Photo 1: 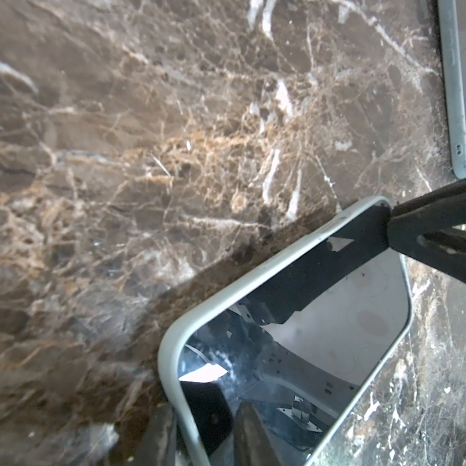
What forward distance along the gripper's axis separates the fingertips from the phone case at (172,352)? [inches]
0.3
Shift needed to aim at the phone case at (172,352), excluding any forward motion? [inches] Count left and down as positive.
[+0.3, -0.8]
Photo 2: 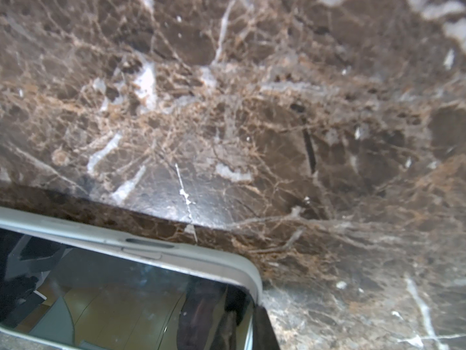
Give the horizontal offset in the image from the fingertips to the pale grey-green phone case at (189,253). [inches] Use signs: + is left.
+0.9
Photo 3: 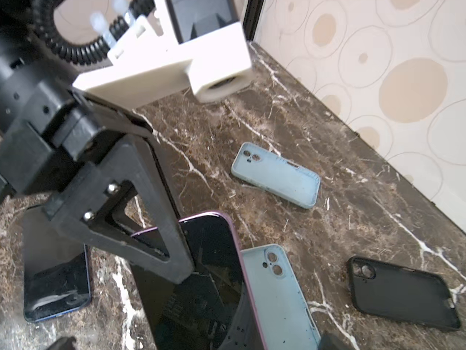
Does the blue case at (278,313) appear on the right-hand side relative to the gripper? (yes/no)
Yes
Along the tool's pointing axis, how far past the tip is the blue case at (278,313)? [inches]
6.3
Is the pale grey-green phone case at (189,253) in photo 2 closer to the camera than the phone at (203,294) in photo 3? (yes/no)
Yes
